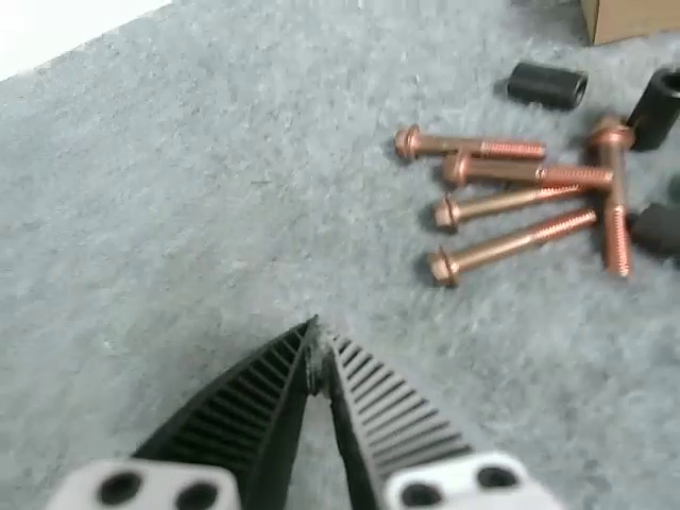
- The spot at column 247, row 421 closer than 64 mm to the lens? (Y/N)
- N
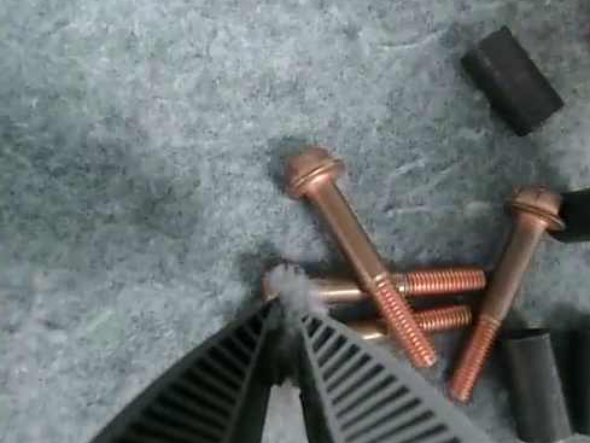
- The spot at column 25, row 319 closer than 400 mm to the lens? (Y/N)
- Y
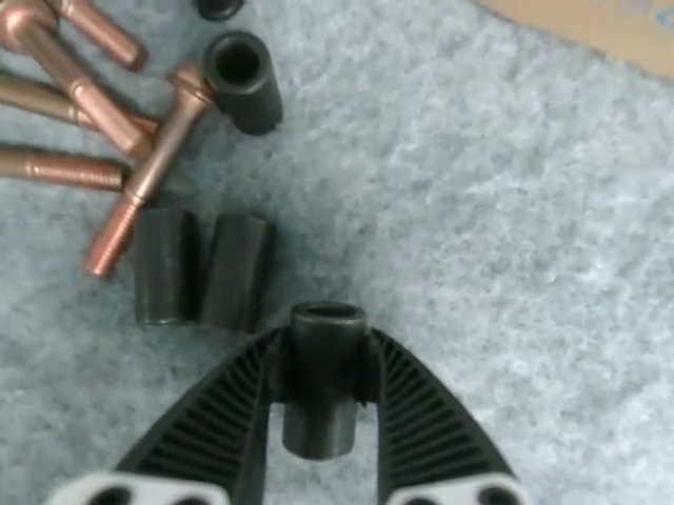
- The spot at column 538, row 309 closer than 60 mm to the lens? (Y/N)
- N
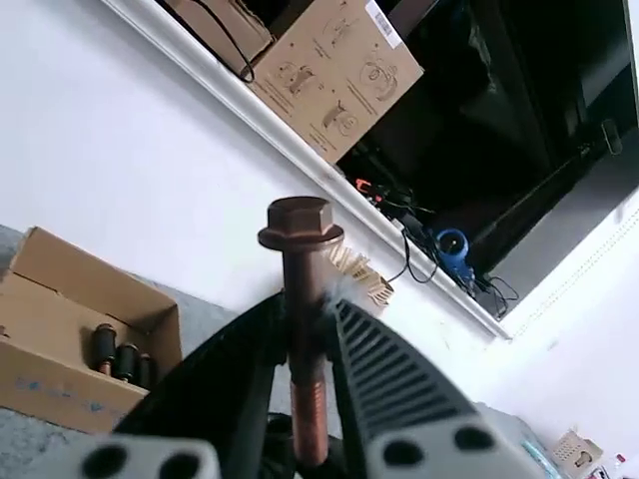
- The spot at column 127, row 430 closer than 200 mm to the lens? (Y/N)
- Y
